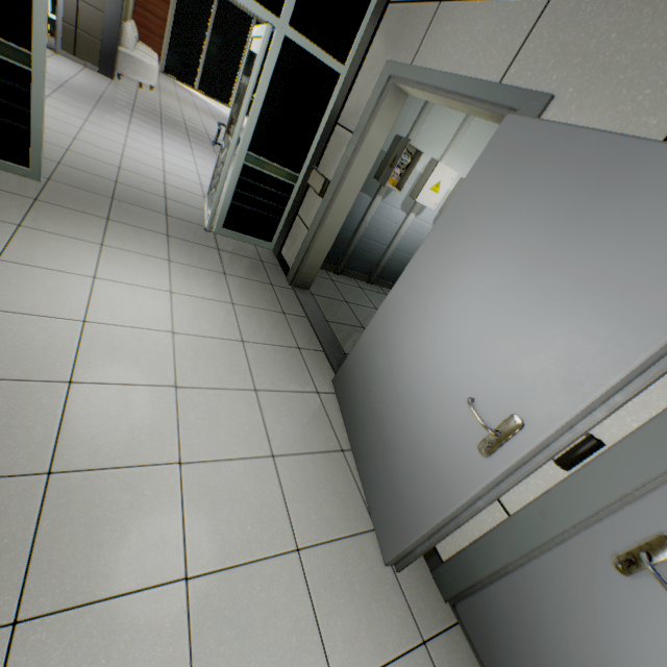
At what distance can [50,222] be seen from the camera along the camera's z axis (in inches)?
104

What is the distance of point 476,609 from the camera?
160 cm

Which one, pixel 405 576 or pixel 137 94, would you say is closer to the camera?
pixel 405 576

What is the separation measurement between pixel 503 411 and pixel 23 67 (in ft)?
13.2

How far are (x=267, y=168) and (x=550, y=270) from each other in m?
3.21

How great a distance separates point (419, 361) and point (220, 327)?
1.57 metres

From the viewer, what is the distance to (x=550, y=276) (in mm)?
1308

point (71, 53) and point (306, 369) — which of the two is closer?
point (306, 369)

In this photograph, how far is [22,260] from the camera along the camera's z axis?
219 cm

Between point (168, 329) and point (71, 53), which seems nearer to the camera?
point (168, 329)

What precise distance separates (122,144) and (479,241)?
17.4ft

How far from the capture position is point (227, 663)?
1185mm

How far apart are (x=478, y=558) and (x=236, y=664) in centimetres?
114

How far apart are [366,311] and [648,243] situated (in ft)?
10.5

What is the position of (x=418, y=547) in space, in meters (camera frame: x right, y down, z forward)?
(0.41, 1.04, 1.62)

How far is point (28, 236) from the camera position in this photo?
2396 mm

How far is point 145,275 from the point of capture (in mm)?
2670

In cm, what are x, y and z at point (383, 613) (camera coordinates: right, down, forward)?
(23, 130, 155)

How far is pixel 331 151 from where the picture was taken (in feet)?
11.2

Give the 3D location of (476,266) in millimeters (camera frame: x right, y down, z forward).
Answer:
(710, -333, 1652)

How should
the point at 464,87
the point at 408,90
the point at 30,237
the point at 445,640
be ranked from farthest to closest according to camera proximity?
the point at 408,90 → the point at 30,237 → the point at 464,87 → the point at 445,640

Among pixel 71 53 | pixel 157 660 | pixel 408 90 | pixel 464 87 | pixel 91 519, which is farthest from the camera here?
pixel 71 53

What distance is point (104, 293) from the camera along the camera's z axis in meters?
2.31
